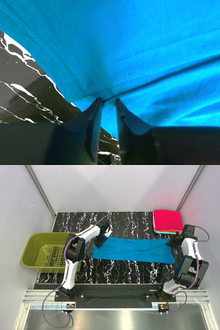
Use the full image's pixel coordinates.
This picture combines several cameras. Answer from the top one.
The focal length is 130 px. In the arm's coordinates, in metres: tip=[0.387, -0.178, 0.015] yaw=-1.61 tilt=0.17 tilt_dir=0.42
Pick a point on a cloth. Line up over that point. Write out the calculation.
Cloth: at (137, 51)
Going straight down, the gripper lands at: (108, 101)
Offset right in the image ≈ 0.023 m
Offset up in the image ≈ 0.064 m
Image right, in the arm's axes = (cos(yaw), sin(yaw)) = (cos(-1.61), sin(-1.61)) = (-0.039, -0.999)
Image up, in the arm's axes = (-sin(yaw), cos(yaw)) = (0.999, -0.039)
Move = offset right × image right + offset up × image up = 0.023 × (-0.039, -0.999) + 0.064 × (0.999, -0.039) = (0.063, -0.025) m
Goal = tip + move = (0.387, -0.178) + (0.063, -0.025) = (0.450, -0.203) m
Length of the move = √(0.063² + (-0.025)²) = 0.068 m
Already lined up (within 0.02 m)? 0.068 ≥ 0.02, so no
